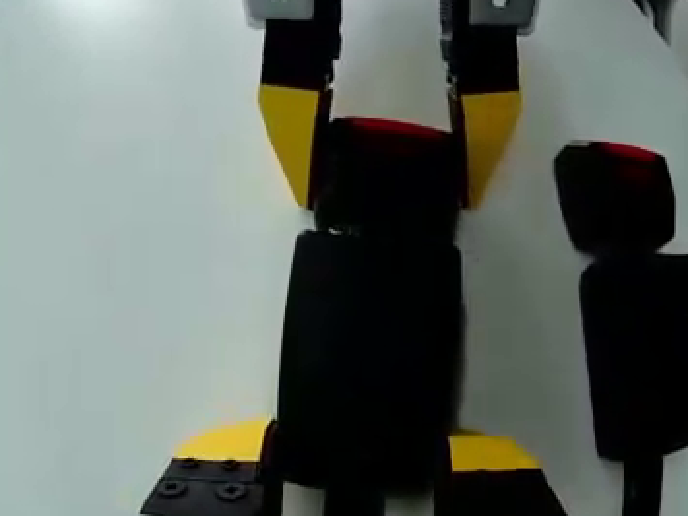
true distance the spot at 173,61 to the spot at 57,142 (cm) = 7.9
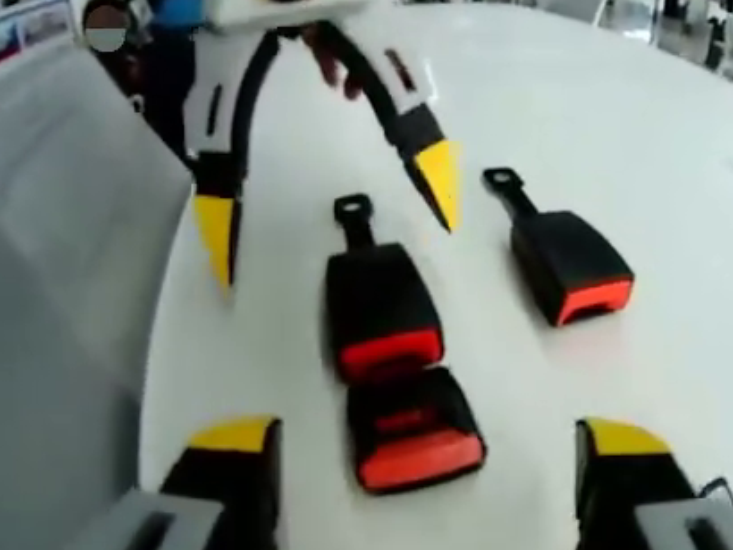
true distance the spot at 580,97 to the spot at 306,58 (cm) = 54.1
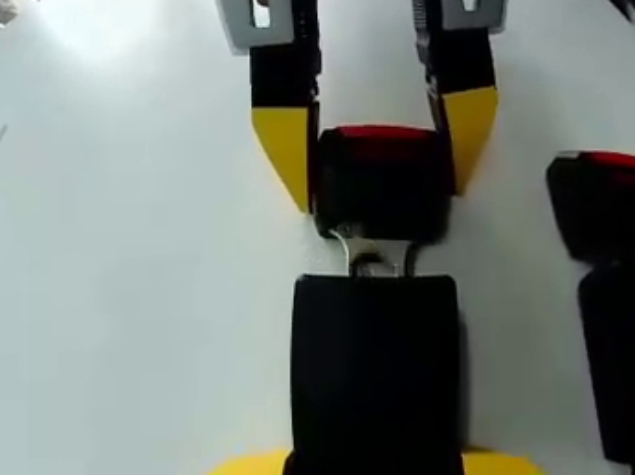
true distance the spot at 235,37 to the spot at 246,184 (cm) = 6.9
